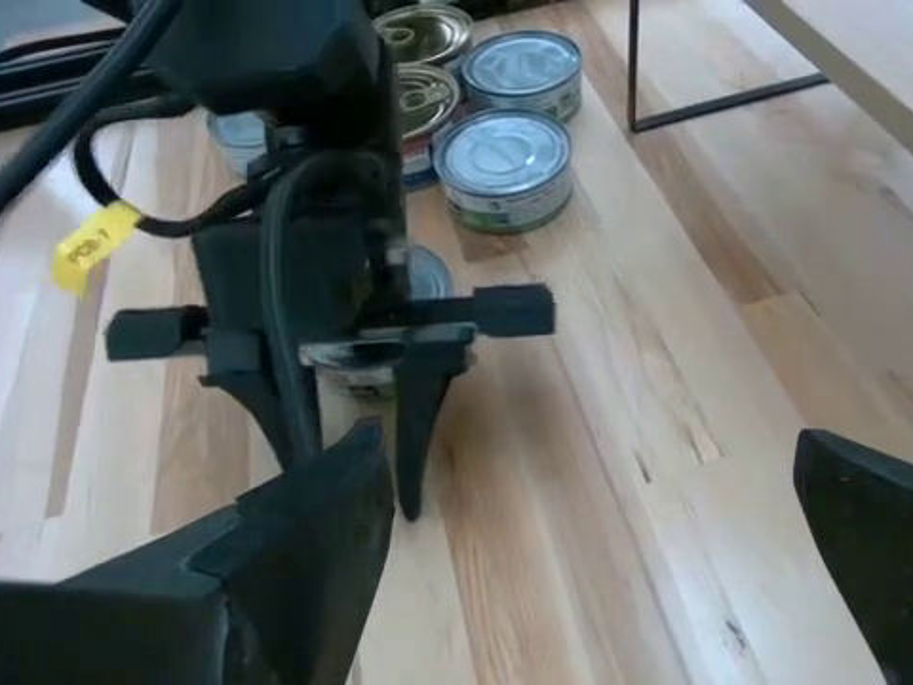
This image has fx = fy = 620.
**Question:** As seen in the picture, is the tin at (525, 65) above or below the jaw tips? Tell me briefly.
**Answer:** In the picture, the tin at (525, 65) is above the jaw tips.

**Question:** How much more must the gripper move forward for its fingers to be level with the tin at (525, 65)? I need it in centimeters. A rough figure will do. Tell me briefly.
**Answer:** 38 cm.

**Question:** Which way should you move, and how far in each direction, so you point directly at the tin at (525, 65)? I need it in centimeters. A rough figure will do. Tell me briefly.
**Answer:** The offset is 3 cm to the left and 9 cm up.

